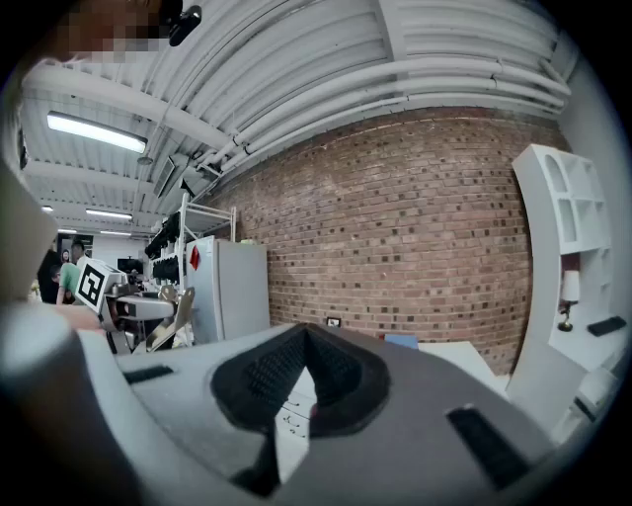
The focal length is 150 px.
distance the point at 322,177 and the point at 281,173
I need it in cm.
46

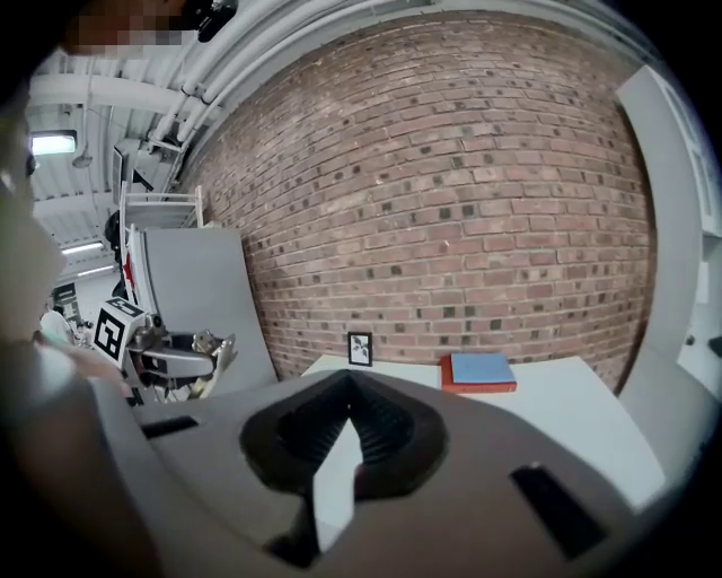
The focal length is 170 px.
distance the point at 398,370 and the point at 212,272
I need it in cm.
95

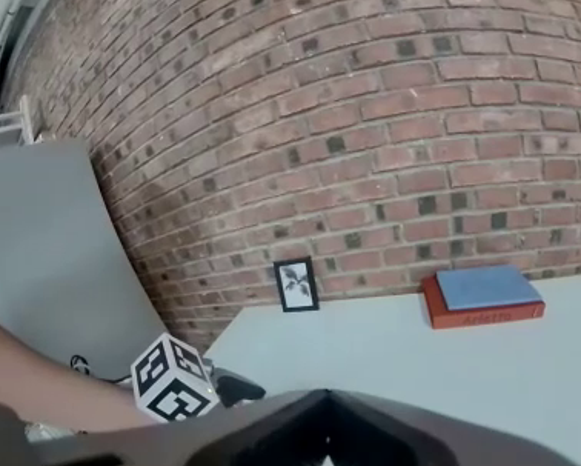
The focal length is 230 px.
distance the point at 411,303 and the point at 355,223
I need it in cm.
25

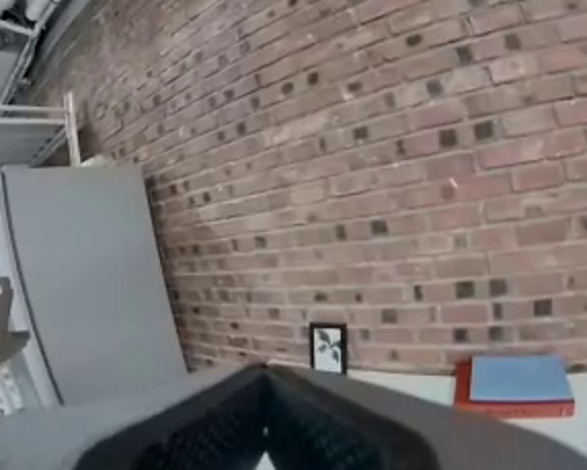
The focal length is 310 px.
distance the point at 144,181 and the point at 52,21
I need it in cm.
143

